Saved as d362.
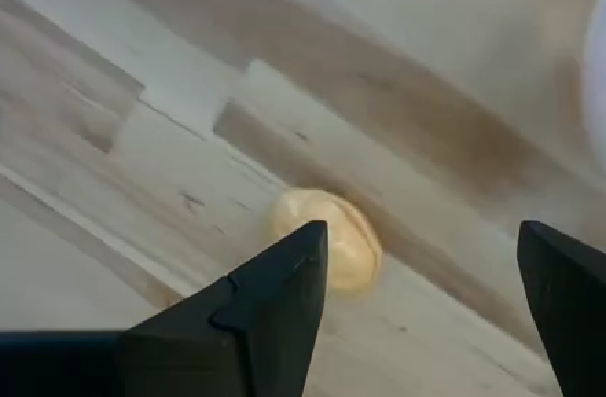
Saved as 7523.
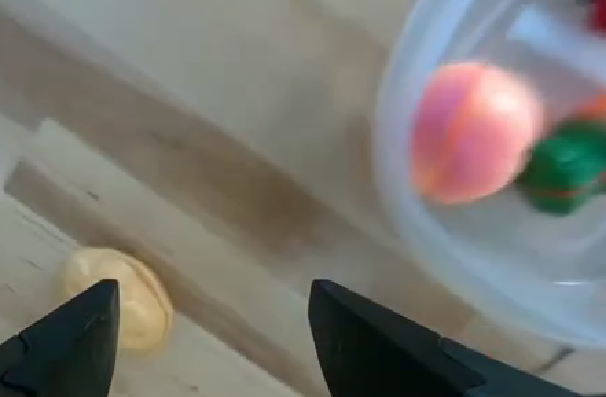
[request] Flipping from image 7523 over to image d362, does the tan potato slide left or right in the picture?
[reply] right
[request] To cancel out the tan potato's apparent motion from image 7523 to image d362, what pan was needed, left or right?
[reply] right
